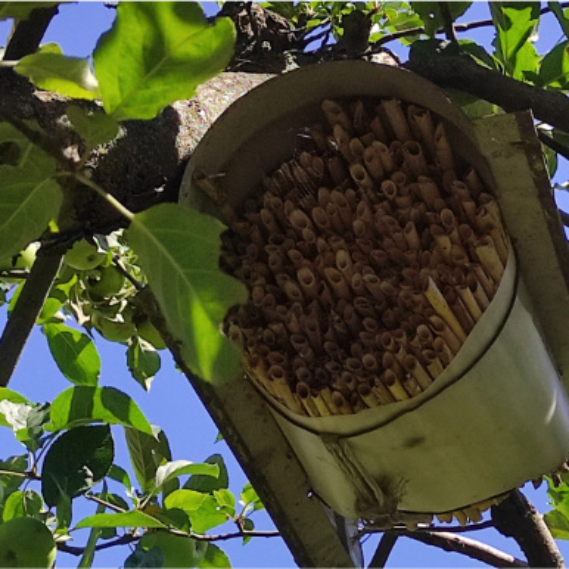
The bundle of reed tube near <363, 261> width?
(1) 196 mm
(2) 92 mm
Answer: 1
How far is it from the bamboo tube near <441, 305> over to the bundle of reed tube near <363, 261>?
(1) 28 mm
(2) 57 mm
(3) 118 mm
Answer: 2
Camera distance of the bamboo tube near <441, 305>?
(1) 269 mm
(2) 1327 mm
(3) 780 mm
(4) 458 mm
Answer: 3
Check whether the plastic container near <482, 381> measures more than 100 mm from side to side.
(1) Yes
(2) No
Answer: 1
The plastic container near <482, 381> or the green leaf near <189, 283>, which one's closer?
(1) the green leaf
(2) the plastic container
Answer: 1
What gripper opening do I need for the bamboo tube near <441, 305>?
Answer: 7 mm
